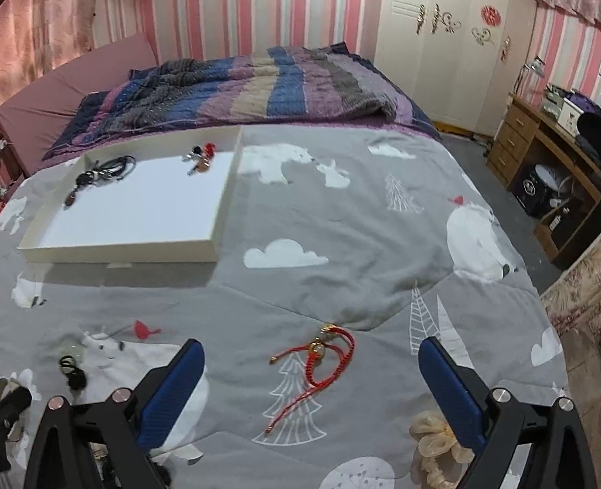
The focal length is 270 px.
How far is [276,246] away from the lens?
0.275 m

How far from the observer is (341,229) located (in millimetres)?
290

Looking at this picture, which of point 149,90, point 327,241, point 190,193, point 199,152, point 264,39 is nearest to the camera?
point 327,241

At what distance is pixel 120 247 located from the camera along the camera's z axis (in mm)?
231

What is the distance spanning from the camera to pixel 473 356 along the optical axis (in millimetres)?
196

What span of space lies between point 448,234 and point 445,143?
2.319 metres

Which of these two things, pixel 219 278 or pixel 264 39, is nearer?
pixel 219 278

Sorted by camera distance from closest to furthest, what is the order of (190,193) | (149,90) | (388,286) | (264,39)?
(388,286) → (190,193) → (149,90) → (264,39)

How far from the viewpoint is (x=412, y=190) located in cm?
34.0

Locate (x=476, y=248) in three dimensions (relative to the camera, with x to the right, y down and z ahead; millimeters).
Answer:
(213, 2, 276)

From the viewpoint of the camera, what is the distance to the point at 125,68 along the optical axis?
1.657 meters

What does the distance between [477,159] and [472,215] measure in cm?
226.9

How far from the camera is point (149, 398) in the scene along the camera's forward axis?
66mm

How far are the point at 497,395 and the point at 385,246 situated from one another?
8.83 inches

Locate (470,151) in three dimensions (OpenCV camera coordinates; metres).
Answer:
(1.573, -0.905, 2.048)

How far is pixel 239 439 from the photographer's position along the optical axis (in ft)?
0.512

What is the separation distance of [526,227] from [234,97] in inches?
80.05

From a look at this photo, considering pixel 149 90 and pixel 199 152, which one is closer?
pixel 199 152

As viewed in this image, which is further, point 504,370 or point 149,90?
point 149,90

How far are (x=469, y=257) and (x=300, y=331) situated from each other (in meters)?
0.213

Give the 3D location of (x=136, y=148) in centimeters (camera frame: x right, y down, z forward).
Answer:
(-28.2, -16.9, 37.8)

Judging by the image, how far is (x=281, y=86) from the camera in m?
1.230

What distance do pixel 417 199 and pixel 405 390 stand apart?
0.790 feet
